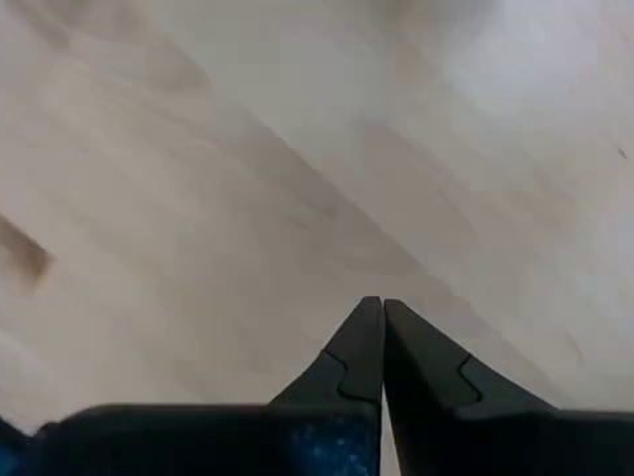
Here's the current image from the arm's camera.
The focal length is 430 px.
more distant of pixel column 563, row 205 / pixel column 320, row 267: Pixel column 320, row 267
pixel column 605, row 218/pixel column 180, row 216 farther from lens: Pixel column 180, row 216
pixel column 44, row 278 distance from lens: 175 millimetres
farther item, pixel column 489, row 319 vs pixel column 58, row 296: Pixel column 58, row 296
